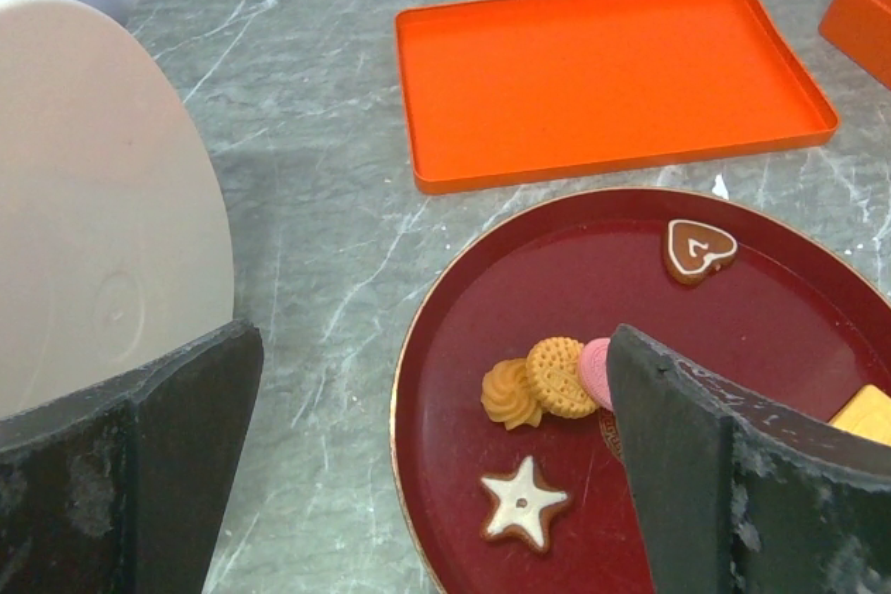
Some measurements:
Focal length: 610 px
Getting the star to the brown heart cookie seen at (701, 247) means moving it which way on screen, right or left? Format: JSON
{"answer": "right"}
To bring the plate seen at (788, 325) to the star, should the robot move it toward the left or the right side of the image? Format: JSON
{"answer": "left"}
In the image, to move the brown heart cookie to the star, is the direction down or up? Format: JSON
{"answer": "down"}
